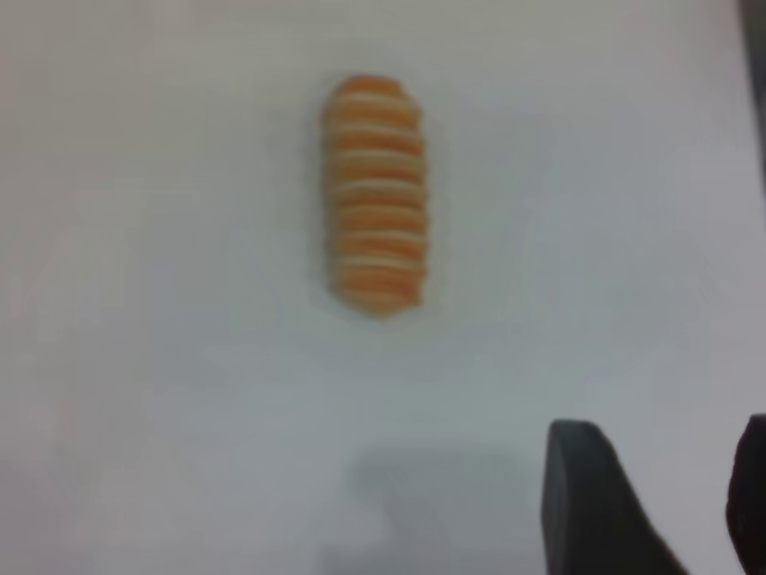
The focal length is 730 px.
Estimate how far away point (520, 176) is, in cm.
48.0
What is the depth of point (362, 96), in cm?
43.9
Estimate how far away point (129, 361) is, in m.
0.42
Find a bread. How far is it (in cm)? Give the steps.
Pixel: (374, 193)
Endpoints: (372, 75), (376, 316)
Size in the image = sqrt((376 - 372)^2 + (316 - 75)^2) = 241 px
Actual size ≈ 14.9 cm
Depth = focal length * actual size / size in the image = 730 * 14.9 / 241 = 45.1 cm
